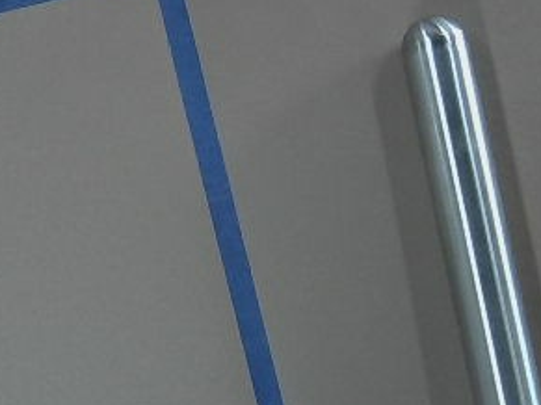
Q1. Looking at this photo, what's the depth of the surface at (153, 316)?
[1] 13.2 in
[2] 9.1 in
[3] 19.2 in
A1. 1

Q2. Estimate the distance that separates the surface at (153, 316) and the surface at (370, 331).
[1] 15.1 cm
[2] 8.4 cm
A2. 2

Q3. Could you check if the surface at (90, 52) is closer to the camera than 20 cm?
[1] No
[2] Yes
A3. 1

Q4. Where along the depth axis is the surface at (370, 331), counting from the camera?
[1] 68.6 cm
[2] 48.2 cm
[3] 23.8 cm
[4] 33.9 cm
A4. 4

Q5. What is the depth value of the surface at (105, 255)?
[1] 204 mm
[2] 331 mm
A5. 2

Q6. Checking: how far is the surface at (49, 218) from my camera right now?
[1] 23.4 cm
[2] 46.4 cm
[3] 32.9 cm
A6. 3

